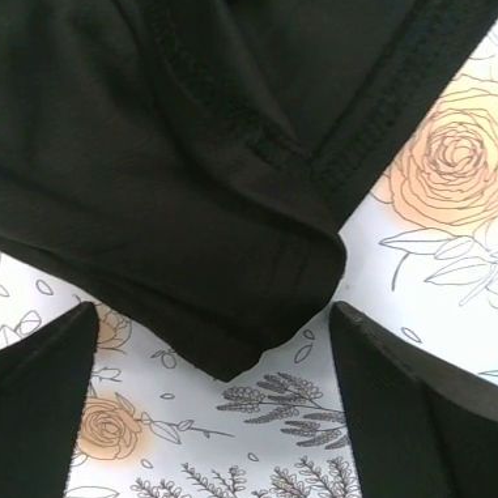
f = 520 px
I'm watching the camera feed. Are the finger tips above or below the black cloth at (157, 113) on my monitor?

Below

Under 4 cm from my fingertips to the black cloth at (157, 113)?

No

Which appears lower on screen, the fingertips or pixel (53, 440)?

Pixel (53, 440)

